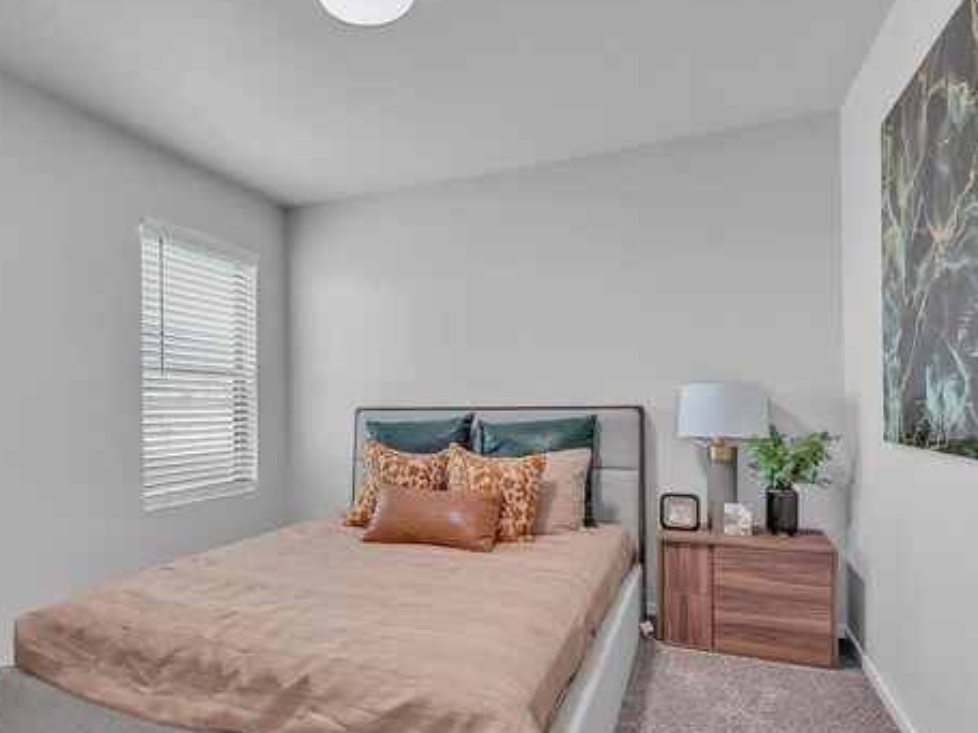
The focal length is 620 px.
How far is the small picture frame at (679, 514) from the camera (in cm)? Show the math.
Opposite edges: (659, 512), (700, 512)
Actual size: about 21.2 cm
Size in pixels = 700 - 659 = 41 px
Depth = focal length * actual size / size in pixels = 620 * 21.2 / 41 = 320.6 cm
